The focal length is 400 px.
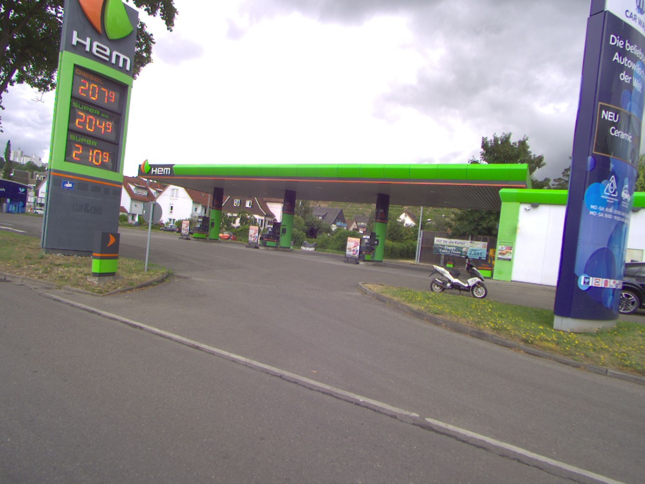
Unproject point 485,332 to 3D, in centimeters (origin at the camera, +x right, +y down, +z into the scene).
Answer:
(321, 173, 799)

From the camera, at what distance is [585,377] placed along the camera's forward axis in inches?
247

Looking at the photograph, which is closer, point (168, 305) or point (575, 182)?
point (168, 305)

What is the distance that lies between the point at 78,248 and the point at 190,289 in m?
4.31

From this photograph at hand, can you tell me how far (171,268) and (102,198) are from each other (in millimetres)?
2969

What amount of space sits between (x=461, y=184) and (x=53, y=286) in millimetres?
17727

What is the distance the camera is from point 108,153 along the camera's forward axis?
1195 centimetres

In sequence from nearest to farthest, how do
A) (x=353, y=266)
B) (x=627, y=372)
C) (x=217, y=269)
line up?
(x=627, y=372) < (x=217, y=269) < (x=353, y=266)

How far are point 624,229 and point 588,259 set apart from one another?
137 centimetres

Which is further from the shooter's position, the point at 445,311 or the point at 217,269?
the point at 217,269

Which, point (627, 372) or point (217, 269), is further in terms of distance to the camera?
point (217, 269)

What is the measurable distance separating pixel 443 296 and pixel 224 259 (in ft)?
31.3

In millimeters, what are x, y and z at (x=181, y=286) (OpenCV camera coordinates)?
(-3553, 1075, 9784)

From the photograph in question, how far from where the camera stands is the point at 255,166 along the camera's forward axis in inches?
1031

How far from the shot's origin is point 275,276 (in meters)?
13.5

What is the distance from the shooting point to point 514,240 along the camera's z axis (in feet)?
62.0

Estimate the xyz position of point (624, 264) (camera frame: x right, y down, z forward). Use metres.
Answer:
(6.66, 0.49, 9.14)

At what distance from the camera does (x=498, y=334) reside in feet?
26.3

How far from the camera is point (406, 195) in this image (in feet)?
85.3

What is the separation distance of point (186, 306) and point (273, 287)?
361cm

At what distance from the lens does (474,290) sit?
13061 millimetres

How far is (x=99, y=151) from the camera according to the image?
11.7 m

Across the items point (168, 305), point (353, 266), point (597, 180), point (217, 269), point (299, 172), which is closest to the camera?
point (168, 305)
